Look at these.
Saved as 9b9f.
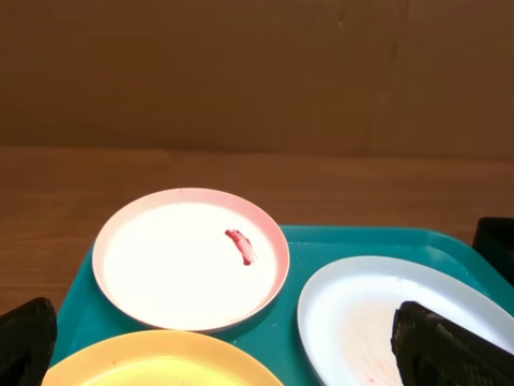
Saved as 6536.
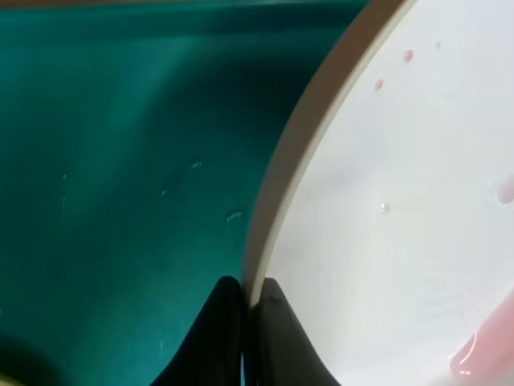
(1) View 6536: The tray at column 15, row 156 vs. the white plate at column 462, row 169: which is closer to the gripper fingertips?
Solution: the white plate
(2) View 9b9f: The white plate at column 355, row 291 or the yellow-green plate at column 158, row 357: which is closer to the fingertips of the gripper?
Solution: the yellow-green plate
